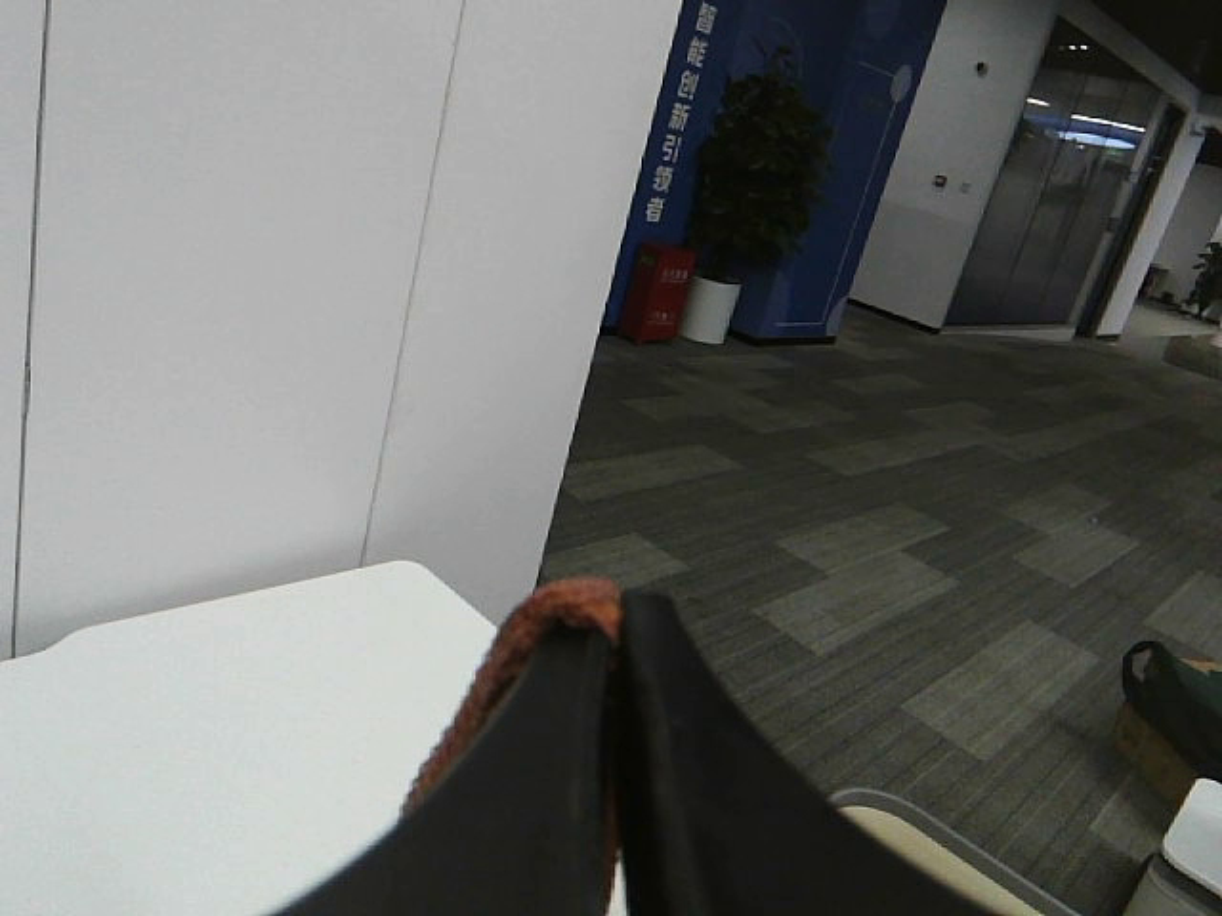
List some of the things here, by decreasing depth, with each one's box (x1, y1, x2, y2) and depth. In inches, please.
green potted plant: [1186, 242, 1222, 319], 314.0 in
white plant pot: [680, 275, 741, 345], 231.9 in
green potted plant: [680, 48, 831, 344], 218.4 in
black bag: [1123, 641, 1222, 779], 96.6 in

